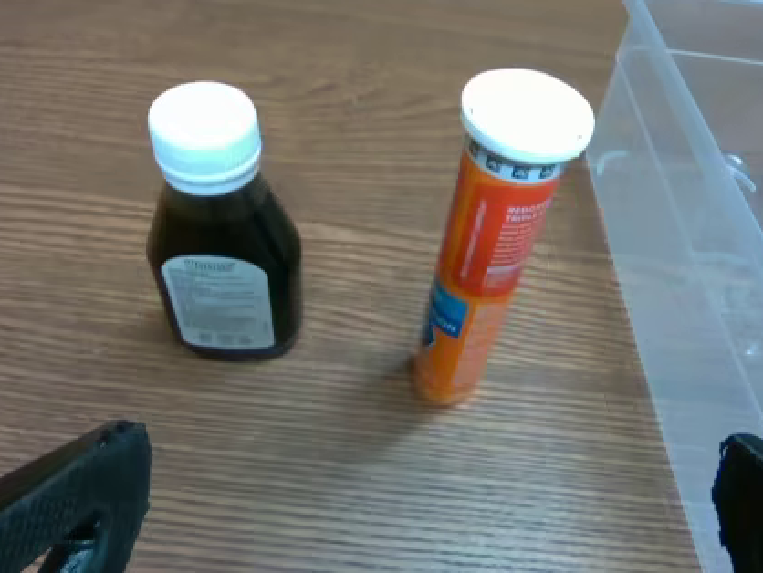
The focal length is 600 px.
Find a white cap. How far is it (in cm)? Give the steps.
Location: (203, 117)
Edges: (196, 83), (215, 195)
Size in the image = √((215 − 196)² + (195 − 83)²) = 114 px
Physical size ≈ 3.3 cm
Distance from the camera = focal length × physical size ÷ size in the image = 600 × 3.3 ÷ 114 = 17.4 cm
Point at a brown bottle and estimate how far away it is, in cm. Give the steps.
Location: (223, 238)
Edges: (154, 221), (291, 221)
Size in the image = 291 − 154 = 137 px
Physical size ≈ 4.3 cm
Distance from the camera = focal length × physical size ÷ size in the image = 600 × 4.3 ÷ 137 = 18.8 cm
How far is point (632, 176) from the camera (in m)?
0.286
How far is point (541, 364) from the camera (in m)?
0.258
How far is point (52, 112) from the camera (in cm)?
32.1
